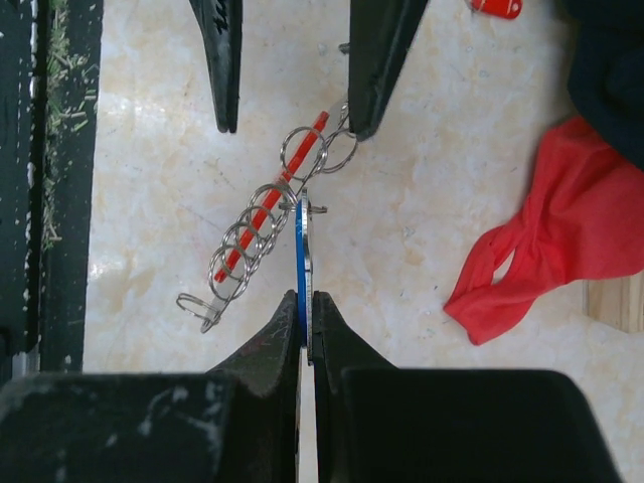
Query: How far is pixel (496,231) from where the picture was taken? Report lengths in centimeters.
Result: 37.0
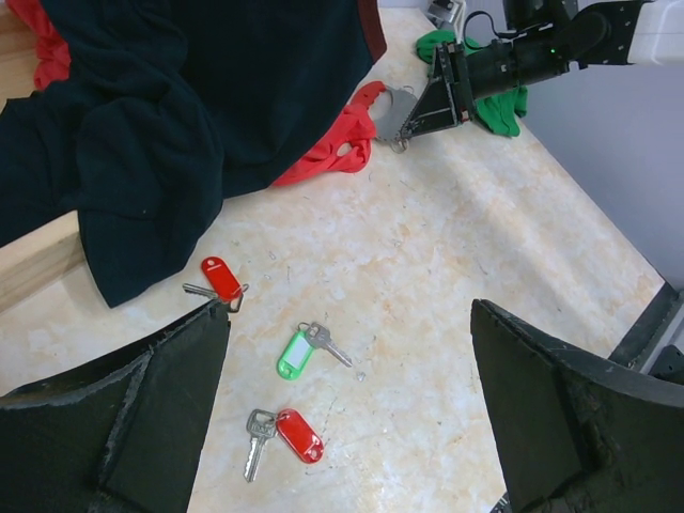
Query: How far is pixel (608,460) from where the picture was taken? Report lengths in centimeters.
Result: 6.9
